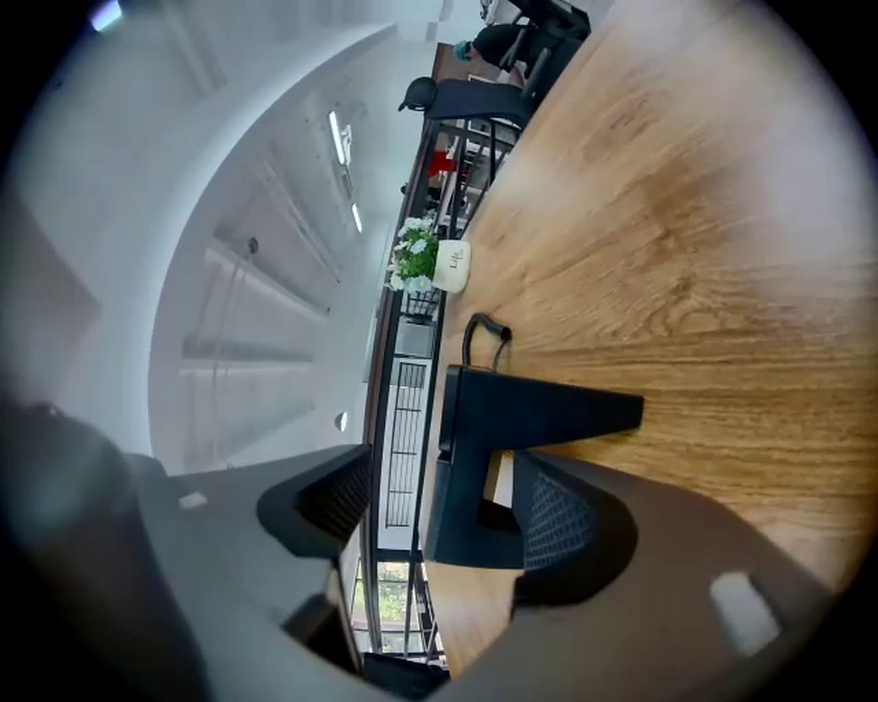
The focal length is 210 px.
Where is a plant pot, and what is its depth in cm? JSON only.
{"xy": [452, 265], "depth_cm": 43.9}
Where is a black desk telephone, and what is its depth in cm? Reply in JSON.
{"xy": [543, 413], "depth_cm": 9.2}
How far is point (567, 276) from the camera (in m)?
0.154
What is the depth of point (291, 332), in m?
3.498
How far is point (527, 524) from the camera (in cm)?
7.2
